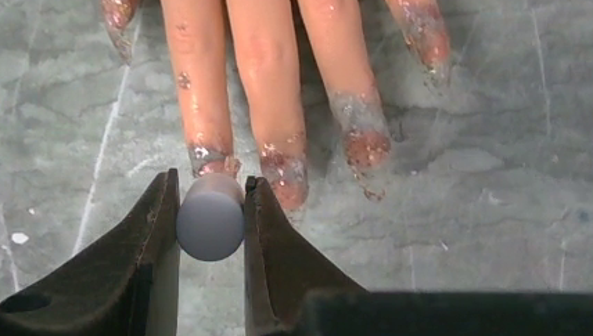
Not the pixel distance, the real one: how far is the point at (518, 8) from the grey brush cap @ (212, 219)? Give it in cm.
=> 10.2
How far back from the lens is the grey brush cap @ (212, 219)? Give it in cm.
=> 13.0
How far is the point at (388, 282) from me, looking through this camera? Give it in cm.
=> 20.5
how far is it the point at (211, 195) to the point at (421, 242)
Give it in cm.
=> 9.0
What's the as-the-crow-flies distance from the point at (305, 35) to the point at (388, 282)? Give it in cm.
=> 8.5
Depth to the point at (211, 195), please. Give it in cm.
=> 13.0
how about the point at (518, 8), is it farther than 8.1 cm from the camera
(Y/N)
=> Y
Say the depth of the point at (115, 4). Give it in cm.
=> 17.5
